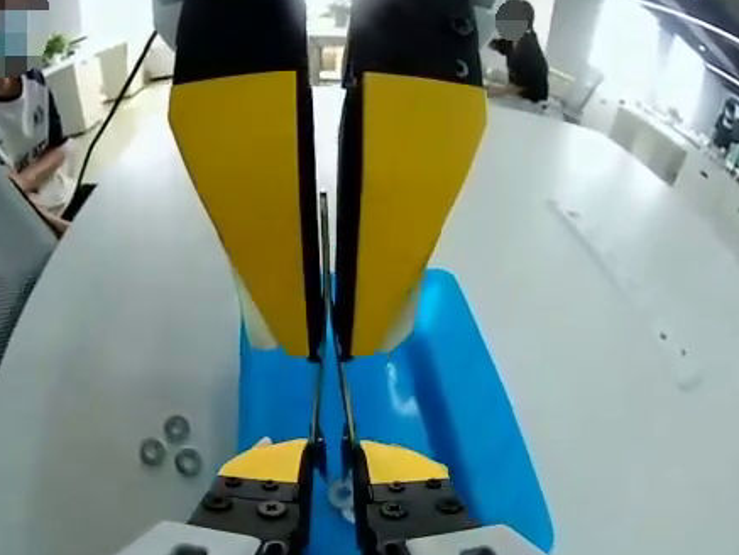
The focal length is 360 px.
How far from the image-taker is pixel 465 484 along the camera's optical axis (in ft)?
0.530

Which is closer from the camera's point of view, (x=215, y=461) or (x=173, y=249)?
(x=215, y=461)

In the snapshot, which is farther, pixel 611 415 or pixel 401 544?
pixel 611 415

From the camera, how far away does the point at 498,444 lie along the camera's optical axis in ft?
0.484

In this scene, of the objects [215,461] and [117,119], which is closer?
[215,461]

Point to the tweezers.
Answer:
[344, 366]

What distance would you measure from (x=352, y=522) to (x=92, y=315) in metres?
0.228

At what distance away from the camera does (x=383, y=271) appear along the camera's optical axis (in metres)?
0.057

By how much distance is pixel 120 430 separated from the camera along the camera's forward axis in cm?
15.6

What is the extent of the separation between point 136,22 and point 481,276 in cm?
460.6

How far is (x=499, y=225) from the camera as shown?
1.171 feet

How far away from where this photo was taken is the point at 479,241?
0.332m

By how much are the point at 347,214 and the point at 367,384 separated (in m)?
0.166

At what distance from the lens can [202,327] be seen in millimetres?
219

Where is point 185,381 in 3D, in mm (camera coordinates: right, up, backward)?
(-110, -63, -189)

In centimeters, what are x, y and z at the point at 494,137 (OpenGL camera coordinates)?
(22.5, 24.5, -57.3)

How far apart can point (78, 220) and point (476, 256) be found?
1.333ft

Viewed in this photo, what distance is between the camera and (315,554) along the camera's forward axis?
12.9cm
